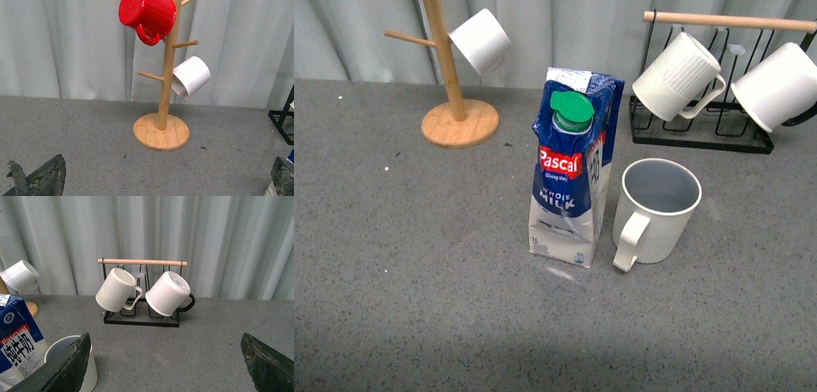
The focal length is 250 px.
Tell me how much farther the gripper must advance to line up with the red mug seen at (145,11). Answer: 32.4 centimeters
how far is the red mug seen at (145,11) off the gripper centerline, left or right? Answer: left: 0.5 centimeters
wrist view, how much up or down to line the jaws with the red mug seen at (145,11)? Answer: up: 2.3 centimeters
